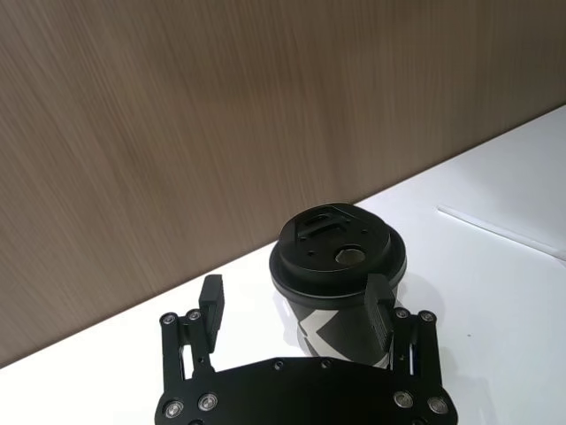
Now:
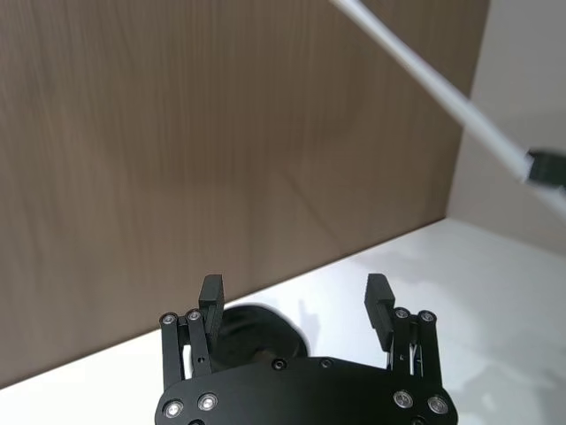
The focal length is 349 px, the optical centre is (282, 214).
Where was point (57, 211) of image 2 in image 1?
[127, 140]
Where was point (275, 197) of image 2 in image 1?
[354, 93]
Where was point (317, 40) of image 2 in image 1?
out of view
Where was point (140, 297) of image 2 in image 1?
[226, 220]
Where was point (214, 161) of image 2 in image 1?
[275, 60]
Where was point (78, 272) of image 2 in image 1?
[162, 200]
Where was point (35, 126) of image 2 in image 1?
[84, 52]
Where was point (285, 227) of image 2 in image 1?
[371, 129]
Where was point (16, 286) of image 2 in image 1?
[112, 218]
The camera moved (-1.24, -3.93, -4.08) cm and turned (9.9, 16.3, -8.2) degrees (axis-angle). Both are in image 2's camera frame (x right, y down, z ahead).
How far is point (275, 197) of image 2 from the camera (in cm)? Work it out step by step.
Same point in image 1: (354, 93)
Lens distortion: small
Without the rotation = (354, 93) rotated by (-9.9, -16.3, 8.2) degrees = (264, 163)
Parallax in y = 163 - 197 = -34 px
Pixels from centre = 163 - 214 = -51 px
Depth = (focal length × move down - pixels from centre × move ahead) / parallax = (349 × (-3.93) - (-51) × (-4.08)) / (-34) = (-1371.57 - 208.08) / (-34) = -1579.65 / (-34) = 46.5 cm
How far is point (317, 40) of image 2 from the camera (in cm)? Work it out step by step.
Same point in image 1: out of view, so can't triangulate
Depth ≈ 42.6 cm
